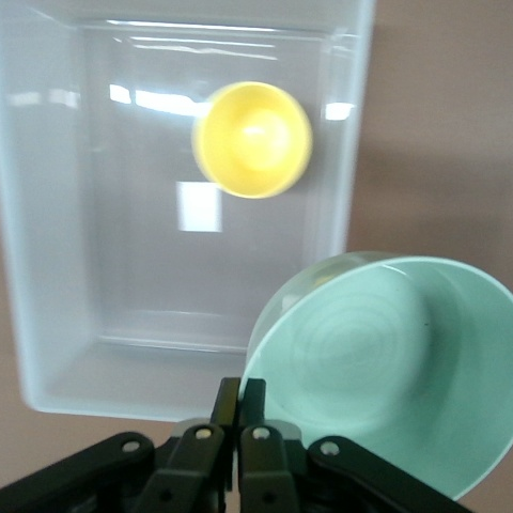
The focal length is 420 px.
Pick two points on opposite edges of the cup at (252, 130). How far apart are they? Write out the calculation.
Real size ≈ 7.8 cm
Opposite edges: (252, 81), (252, 198)
Size in pixels = 198 - 81 = 117 px
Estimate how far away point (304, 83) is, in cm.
34.8
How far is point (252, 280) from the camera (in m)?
0.40
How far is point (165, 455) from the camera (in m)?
0.12
